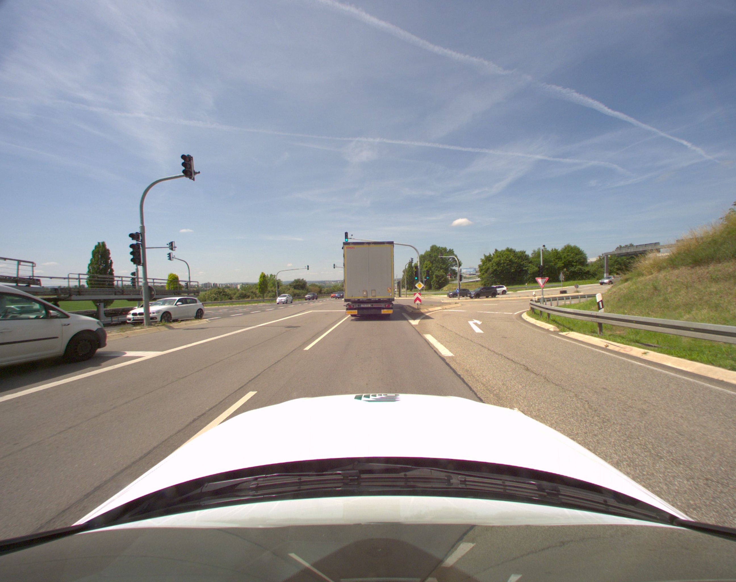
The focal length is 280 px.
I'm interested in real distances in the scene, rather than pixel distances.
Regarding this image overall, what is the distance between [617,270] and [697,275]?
621cm

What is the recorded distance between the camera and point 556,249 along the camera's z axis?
220 ft

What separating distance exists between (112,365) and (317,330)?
5929 mm

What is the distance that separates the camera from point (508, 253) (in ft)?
213

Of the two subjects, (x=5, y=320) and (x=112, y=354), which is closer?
(x=5, y=320)

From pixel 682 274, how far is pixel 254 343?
16.0 m

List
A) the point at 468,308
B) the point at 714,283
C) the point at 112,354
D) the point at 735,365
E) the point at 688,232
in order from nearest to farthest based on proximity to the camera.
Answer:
the point at 735,365, the point at 112,354, the point at 714,283, the point at 688,232, the point at 468,308

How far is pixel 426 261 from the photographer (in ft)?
230

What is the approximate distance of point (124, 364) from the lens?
592 cm

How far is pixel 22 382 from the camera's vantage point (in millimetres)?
4769

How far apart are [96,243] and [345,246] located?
52075mm

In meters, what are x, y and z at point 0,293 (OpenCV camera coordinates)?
(-6.64, 0.07, 4.92)

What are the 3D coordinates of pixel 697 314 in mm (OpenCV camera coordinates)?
(9543, 732, 8103)

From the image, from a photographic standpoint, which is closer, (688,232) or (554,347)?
(554,347)

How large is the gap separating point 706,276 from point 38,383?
719 inches

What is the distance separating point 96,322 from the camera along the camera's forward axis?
6.54m

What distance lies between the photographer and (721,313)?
297 inches

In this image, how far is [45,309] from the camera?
5.58 meters

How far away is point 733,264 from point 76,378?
1803 centimetres

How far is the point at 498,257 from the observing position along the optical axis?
66056 millimetres

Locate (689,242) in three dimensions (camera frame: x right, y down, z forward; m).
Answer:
(14.83, -2.16, 12.90)

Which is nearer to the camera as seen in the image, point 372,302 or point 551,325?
point 551,325

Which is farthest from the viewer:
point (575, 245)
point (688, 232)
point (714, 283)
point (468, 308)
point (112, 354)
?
point (575, 245)
